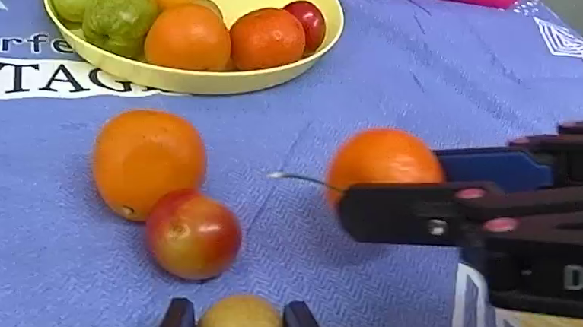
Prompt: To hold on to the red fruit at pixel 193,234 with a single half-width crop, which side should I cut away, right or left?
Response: Right

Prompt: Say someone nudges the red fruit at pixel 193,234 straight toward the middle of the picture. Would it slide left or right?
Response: Right

